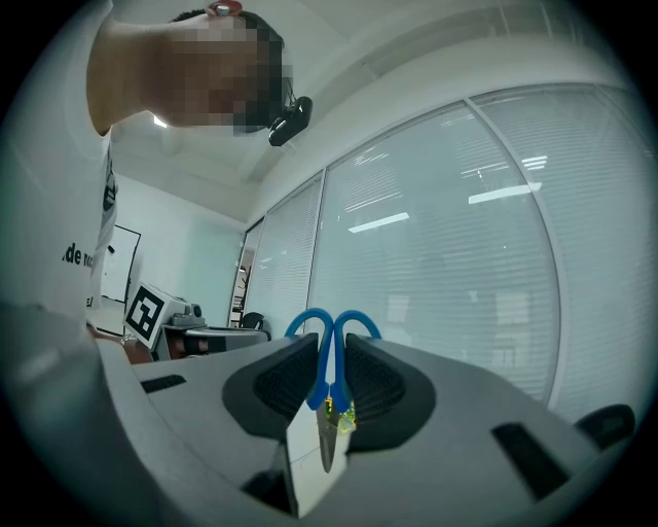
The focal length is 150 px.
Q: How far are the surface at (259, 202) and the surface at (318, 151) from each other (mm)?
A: Roughly 1291mm
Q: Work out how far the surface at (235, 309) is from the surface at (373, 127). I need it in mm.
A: Roughly 2730mm
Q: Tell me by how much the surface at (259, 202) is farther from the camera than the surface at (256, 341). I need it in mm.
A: Roughly 1959mm
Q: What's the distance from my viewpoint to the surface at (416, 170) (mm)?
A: Roughly 594mm
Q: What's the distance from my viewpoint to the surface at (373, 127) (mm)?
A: Roughly 836mm
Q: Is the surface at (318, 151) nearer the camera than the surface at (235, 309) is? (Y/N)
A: Y
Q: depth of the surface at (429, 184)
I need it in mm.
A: Roughly 543mm
